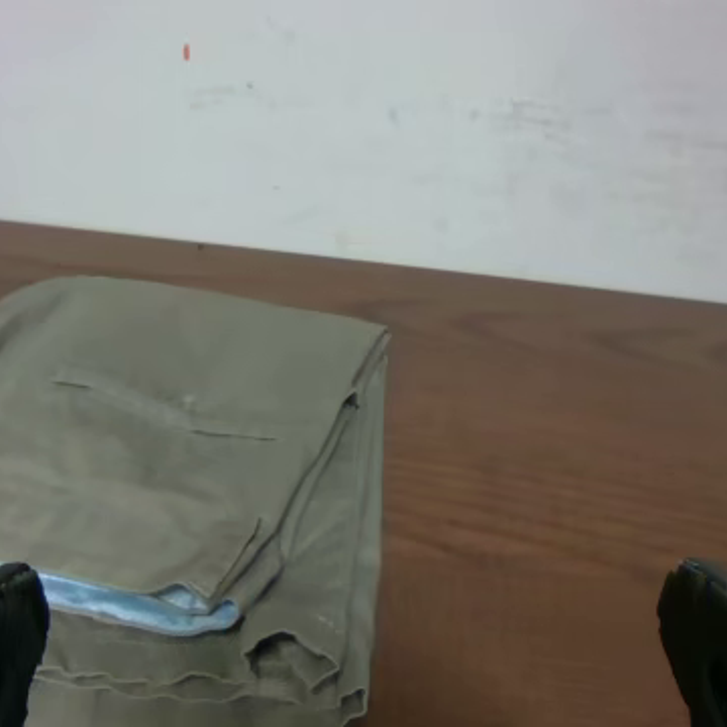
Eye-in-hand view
The distance between the lens and the grey trousers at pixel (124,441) is 33 cm.
Compared with the jaws, the grey trousers are off to the left.
